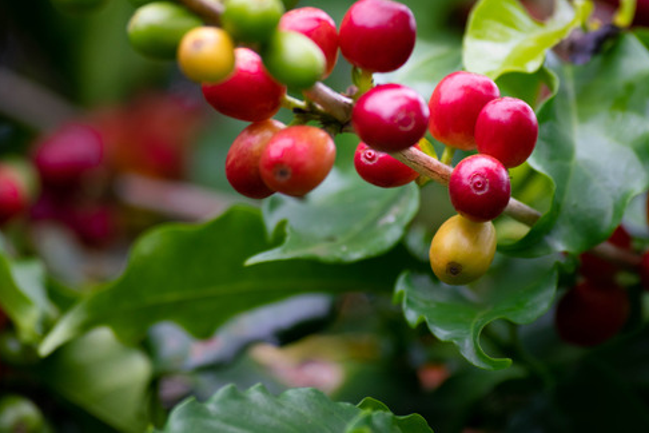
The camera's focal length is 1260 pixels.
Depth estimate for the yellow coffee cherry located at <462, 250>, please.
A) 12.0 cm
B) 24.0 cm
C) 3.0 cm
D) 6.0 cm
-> B
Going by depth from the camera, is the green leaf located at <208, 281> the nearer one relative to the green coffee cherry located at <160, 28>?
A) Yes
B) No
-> B
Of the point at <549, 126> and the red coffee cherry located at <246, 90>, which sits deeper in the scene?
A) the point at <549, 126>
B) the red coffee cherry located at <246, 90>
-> A
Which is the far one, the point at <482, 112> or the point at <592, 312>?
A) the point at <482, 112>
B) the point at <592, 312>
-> B
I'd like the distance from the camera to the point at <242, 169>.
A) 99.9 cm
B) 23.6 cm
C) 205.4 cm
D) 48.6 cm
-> B
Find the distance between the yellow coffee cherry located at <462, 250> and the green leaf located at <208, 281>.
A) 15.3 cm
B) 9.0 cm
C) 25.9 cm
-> B
